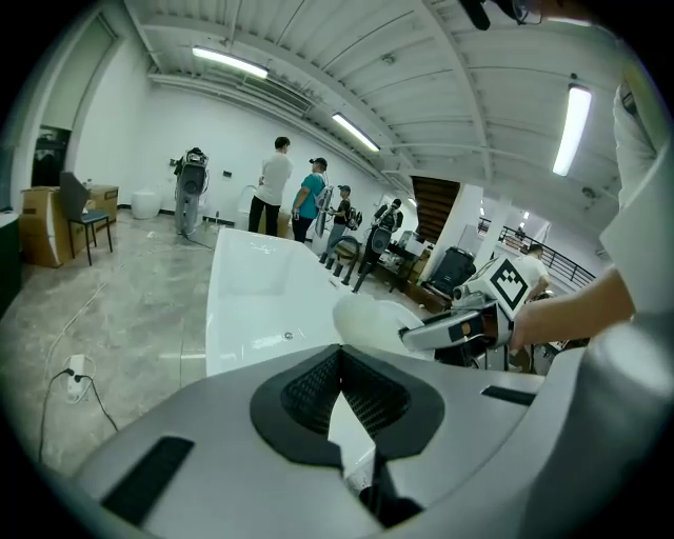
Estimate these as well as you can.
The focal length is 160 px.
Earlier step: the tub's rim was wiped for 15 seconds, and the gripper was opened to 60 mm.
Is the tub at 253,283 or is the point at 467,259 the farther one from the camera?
The point at 467,259 is more distant.
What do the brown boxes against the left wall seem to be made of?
They seem to be made of cardboard.
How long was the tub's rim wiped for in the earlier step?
15 seconds
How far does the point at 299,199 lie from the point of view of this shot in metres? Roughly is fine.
Looks like 2.2 meters.
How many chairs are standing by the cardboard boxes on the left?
One
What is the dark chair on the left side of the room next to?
It is next to some brown cardboard boxes.
